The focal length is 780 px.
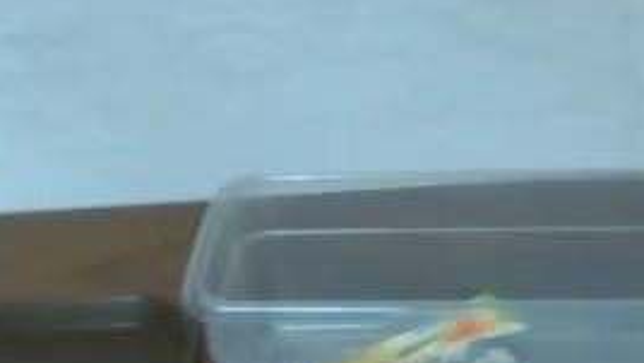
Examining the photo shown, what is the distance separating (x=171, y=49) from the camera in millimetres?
590

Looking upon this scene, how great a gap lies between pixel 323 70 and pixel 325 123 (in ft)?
0.139

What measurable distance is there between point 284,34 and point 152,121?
12.3cm

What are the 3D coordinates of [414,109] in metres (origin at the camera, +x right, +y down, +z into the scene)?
(0.072, -0.055, 0.622)

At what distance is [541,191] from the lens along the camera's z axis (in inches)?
16.39

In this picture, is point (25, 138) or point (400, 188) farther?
point (25, 138)

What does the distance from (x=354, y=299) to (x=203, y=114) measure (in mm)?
239

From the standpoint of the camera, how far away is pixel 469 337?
0.324m

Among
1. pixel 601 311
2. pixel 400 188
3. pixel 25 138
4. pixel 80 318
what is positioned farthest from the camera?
pixel 25 138

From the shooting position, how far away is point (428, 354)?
12.98 inches

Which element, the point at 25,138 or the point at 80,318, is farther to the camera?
the point at 25,138

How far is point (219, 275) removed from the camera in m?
0.361

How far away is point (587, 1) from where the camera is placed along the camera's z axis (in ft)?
1.960

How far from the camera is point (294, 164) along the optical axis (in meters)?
0.635

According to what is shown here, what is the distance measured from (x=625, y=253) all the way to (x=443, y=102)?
0.230 metres

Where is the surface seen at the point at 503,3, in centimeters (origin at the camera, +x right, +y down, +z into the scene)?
(13.3, -13.0, 59.4)

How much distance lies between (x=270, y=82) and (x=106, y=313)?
0.223 m

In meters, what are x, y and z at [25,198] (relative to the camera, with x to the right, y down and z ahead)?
(-0.243, 0.014, 0.631)

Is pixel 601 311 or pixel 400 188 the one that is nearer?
pixel 601 311

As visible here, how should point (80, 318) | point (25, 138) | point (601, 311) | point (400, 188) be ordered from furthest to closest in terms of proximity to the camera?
point (25, 138) > point (80, 318) > point (400, 188) > point (601, 311)

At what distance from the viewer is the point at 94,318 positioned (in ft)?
1.571

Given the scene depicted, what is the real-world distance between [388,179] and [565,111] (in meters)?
0.272

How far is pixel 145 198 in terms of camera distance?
638mm
